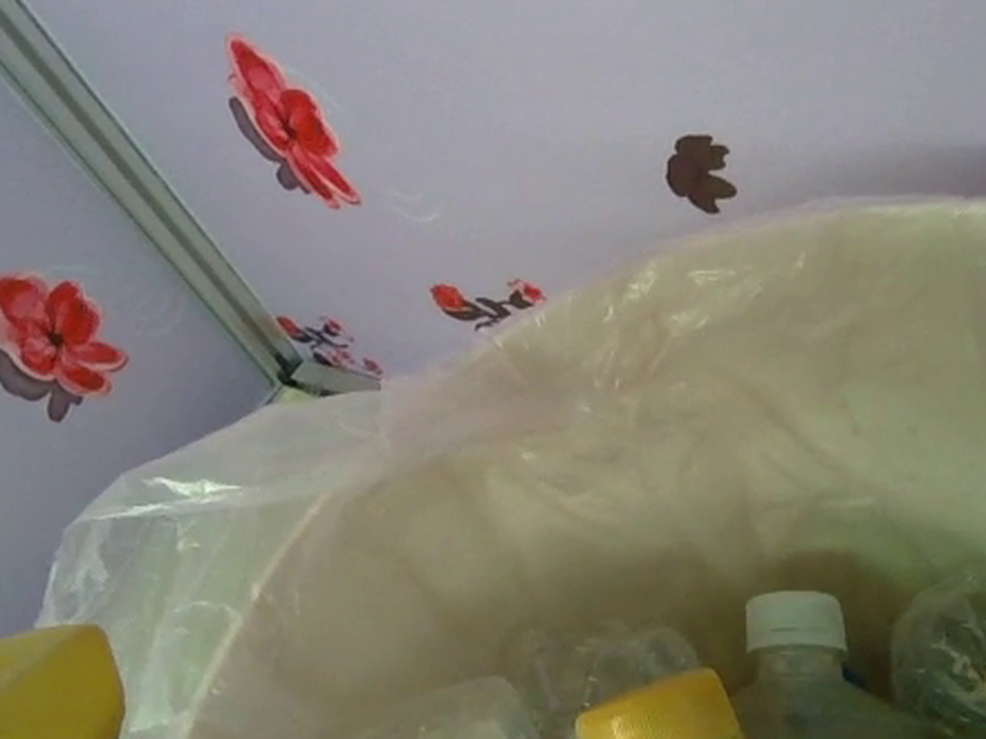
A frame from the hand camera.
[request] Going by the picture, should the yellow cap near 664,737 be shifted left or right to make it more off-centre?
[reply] Right
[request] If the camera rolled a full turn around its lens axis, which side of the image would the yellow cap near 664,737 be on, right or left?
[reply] Right
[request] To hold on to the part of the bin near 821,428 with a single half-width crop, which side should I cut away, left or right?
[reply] Left
